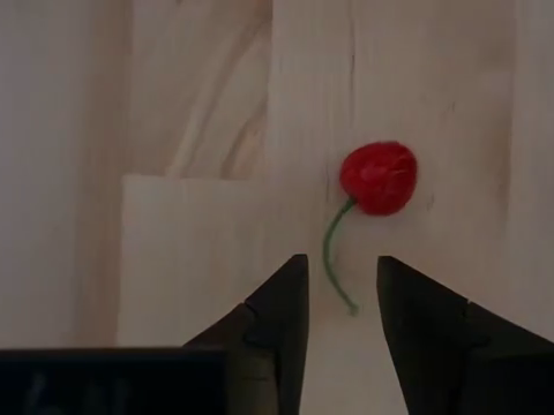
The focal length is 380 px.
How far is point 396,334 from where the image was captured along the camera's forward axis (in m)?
0.086

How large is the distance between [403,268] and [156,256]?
8.6 centimetres

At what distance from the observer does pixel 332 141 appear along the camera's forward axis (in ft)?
0.454

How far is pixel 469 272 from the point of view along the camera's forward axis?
0.461ft

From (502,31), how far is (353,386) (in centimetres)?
15.2

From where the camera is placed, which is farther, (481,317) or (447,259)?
(447,259)

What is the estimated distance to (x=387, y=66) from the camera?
0.139 meters

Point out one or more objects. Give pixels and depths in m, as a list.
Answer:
- wooden tabletop (203, 137): 0.136 m

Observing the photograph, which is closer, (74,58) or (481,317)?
(481,317)

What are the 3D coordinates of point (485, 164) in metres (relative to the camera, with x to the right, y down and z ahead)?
(0.082, -0.017, 0.141)

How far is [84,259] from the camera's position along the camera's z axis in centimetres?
13.4

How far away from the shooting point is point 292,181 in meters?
0.138

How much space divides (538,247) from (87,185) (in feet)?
0.568

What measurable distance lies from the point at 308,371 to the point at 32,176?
11.9 cm

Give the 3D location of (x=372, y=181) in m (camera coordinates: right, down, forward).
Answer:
(0.032, -0.009, 0.125)

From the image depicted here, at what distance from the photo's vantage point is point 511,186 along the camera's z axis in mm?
141

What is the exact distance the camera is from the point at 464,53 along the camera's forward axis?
14.1 centimetres
